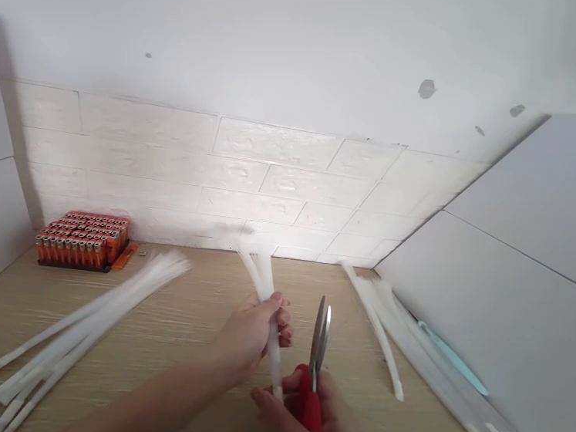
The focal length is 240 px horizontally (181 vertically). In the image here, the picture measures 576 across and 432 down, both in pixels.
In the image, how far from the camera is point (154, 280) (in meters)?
0.369

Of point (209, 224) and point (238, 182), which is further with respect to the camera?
point (209, 224)

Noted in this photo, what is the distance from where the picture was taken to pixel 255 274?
1.147 feet

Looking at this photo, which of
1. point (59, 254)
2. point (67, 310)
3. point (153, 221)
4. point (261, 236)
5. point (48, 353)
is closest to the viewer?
point (48, 353)

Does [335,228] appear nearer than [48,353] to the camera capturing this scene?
No

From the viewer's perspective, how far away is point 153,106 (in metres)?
0.299

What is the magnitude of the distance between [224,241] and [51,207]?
0.358 m

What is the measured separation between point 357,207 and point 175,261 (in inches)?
14.68

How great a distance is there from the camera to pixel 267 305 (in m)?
0.294

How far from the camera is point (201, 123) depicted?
1.099 ft

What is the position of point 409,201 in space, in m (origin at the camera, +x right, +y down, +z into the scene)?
(0.217, -0.039, 0.538)

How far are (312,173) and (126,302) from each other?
0.403 m

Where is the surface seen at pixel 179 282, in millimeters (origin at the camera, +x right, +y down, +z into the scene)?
(-189, 157, 406)

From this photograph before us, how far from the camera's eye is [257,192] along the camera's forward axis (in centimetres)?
44.7

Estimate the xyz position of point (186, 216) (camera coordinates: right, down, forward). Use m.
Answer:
(-0.200, 0.004, 0.452)

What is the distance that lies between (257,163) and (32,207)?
44.7 centimetres

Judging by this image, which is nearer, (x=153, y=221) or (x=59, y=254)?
(x=59, y=254)

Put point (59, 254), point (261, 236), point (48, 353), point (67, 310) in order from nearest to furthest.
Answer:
point (48, 353)
point (67, 310)
point (59, 254)
point (261, 236)

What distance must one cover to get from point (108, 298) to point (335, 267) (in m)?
0.467

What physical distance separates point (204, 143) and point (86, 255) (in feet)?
1.021

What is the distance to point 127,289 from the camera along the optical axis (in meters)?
0.322

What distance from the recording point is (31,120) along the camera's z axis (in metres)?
0.263

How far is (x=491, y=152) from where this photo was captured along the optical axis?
503 millimetres
